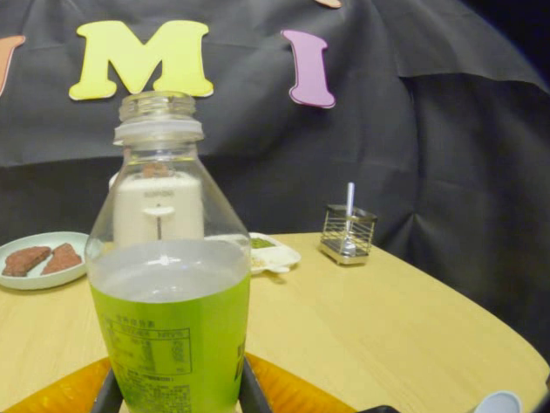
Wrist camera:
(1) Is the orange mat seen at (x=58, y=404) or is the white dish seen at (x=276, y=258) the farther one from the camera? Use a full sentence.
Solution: Depth comparison of the orange mat seen at (x=58, y=404) and the white dish seen at (x=276, y=258): the farther is the white dish.
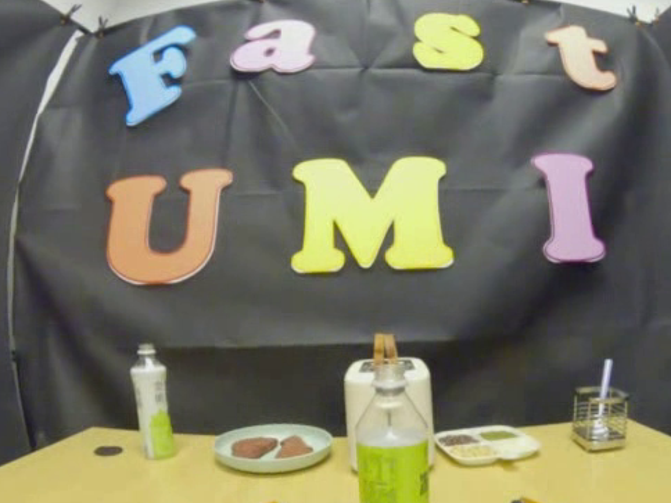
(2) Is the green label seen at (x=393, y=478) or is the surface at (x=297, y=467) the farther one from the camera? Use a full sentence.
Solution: Depth comparison of the green label seen at (x=393, y=478) and the surface at (x=297, y=467): the farther is the surface at (x=297, y=467).
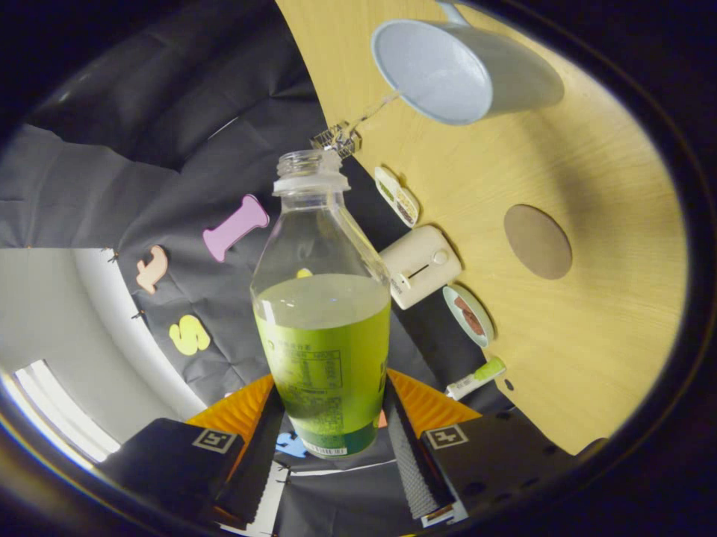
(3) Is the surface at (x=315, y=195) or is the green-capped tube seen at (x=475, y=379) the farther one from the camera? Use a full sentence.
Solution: Depth comparison of the surface at (x=315, y=195) and the green-capped tube seen at (x=475, y=379): the farther is the green-capped tube seen at (x=475, y=379).
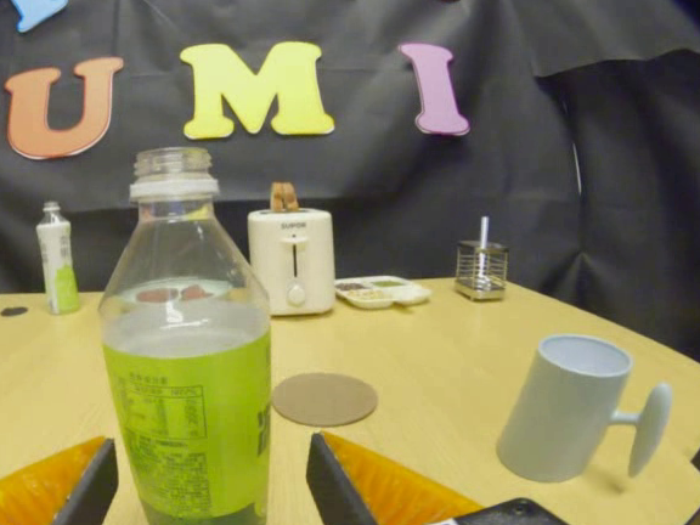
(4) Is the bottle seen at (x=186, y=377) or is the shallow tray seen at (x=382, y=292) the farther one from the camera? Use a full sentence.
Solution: Depth comparison of the bottle seen at (x=186, y=377) and the shallow tray seen at (x=382, y=292): the farther is the shallow tray.
